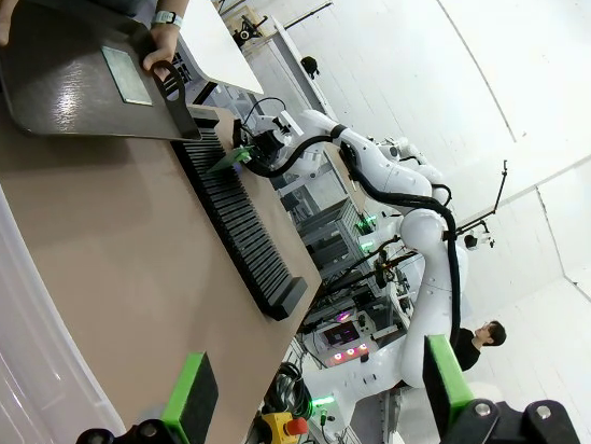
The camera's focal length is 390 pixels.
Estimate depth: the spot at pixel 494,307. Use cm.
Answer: Approximately 441.0 centimetres.
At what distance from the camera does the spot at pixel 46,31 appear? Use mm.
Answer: About 451 millimetres from the camera.
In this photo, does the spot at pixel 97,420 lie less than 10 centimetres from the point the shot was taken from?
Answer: nope
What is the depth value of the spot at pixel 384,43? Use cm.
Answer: Its depth is about 389.4 centimetres.
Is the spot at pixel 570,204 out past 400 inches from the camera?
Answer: nope
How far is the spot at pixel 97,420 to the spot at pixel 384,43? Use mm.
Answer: Approximately 4350 millimetres.
